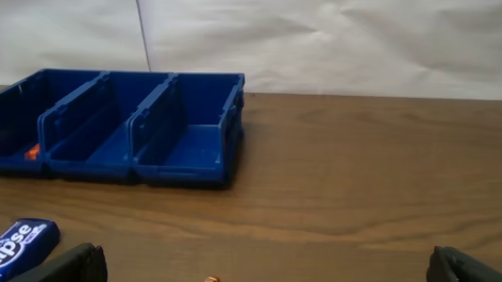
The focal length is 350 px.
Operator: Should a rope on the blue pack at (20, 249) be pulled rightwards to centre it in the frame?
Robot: yes
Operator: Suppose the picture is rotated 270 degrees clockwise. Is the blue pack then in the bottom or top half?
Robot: bottom
